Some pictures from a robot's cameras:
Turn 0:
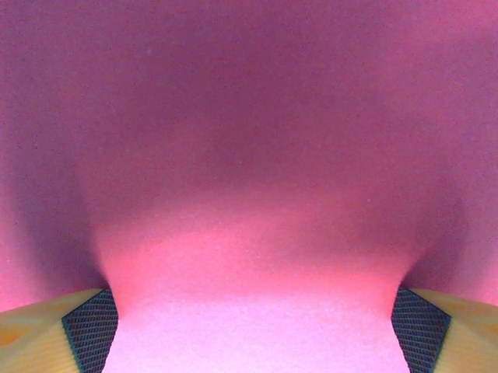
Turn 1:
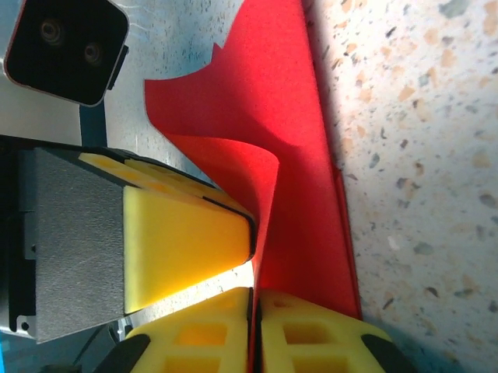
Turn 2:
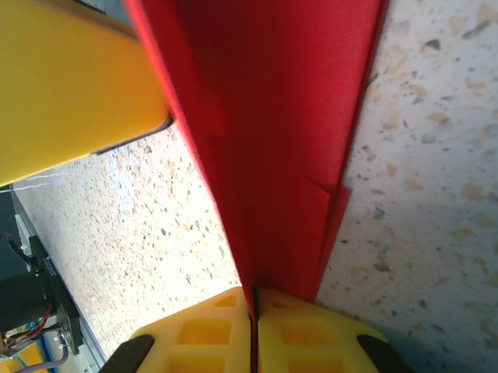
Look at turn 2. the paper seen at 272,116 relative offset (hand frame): right 0 inches / up 2 inches / forward 0 inches
